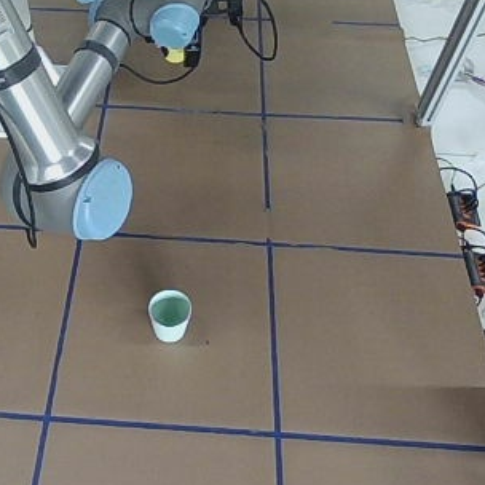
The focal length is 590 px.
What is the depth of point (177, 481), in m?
0.961
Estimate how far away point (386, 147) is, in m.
1.403
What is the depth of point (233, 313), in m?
1.142
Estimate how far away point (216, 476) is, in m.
0.967
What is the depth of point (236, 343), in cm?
110.4
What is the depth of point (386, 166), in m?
1.364
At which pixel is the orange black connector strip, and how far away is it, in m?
(482, 264), 1.285 m
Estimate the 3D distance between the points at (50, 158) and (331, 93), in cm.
97.9
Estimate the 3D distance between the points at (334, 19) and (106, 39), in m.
0.954
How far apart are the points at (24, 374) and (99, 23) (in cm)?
64.2
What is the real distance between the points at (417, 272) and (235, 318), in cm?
39.3
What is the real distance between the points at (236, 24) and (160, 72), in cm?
44.4
